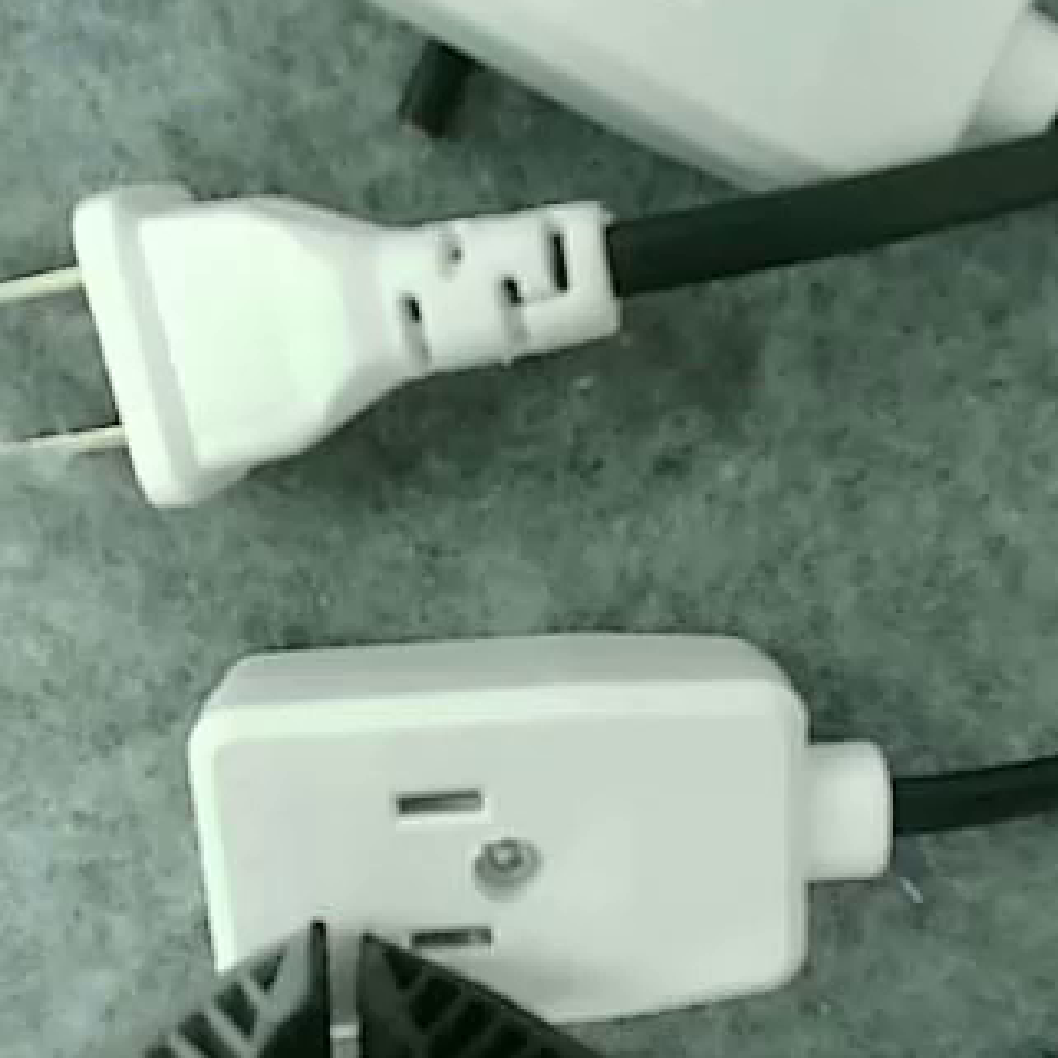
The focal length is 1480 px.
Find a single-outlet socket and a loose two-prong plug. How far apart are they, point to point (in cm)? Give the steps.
Single-outlet socket: pixel (538, 819), depth ≈ 11.9 cm
Loose two-prong plug: pixel (308, 301), depth ≈ 10.9 cm
Offset in the image plane ≈ 4.2 cm
Depth offset = 11.9 − 10.9 = 1.0 cm
Distance = √(offset in the image plane² + depth offset²) = √(4.2² + 1.0²) = 4.3 cm
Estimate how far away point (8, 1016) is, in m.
0.143
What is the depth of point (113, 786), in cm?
13.7
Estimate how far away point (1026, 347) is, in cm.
13.0
